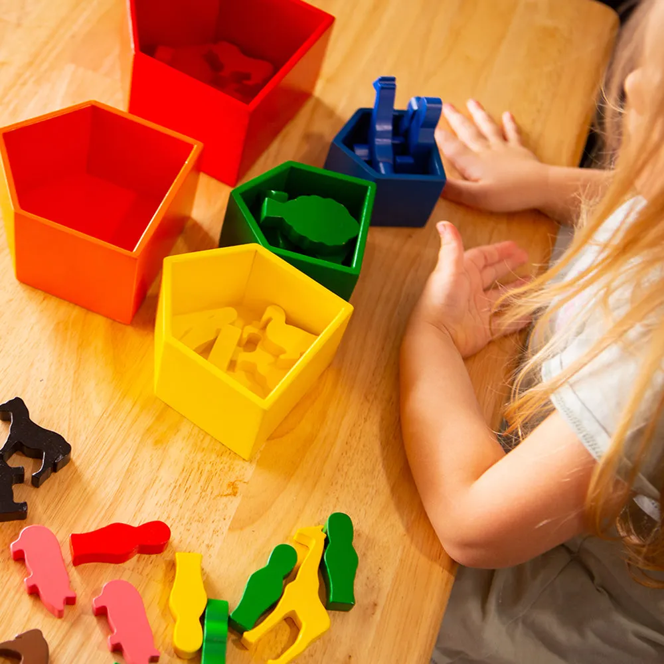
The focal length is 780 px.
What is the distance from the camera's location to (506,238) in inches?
34.9

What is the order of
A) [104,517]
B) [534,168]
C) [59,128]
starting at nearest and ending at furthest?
[104,517], [59,128], [534,168]

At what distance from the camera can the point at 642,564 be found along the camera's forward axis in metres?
0.70

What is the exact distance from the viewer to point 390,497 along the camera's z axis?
26.0 inches

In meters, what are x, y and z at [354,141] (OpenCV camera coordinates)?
(0.02, -0.21, 0.85)

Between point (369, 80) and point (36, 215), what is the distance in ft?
1.57

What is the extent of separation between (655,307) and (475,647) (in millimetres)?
405

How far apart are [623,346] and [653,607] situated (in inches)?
13.3

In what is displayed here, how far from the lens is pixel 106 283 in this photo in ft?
2.12

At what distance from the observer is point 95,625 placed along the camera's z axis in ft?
1.77

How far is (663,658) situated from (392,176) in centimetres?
56

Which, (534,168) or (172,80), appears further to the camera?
(534,168)

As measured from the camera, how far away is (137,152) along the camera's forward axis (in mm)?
724

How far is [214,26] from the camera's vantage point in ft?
2.87

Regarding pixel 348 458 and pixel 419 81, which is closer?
pixel 348 458

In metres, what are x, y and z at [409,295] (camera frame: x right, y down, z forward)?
(0.08, -0.04, 0.80)

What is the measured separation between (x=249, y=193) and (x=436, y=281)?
206 millimetres

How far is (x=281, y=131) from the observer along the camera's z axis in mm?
873

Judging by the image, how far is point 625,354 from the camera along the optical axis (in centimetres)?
62

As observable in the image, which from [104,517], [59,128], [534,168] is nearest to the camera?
[104,517]

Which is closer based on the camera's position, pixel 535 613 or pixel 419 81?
pixel 535 613

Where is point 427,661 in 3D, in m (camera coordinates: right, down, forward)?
(0.07, 0.25, 0.60)

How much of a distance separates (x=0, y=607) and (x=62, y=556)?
50 mm
